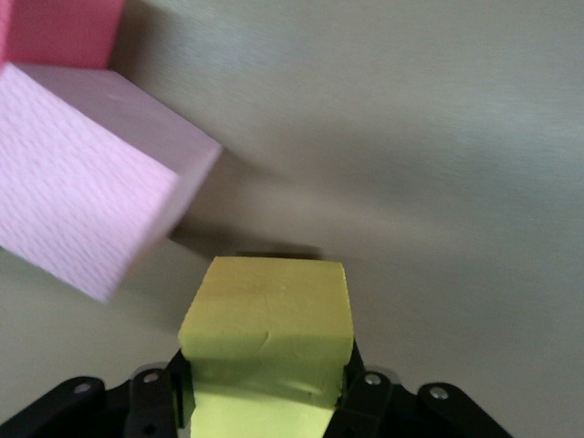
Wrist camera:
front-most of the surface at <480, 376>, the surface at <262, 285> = surface at <262, 285>
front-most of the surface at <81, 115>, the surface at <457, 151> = surface at <81, 115>
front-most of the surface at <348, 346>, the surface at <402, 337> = surface at <348, 346>
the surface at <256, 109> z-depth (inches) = 6.5
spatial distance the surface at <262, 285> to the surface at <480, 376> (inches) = 6.2
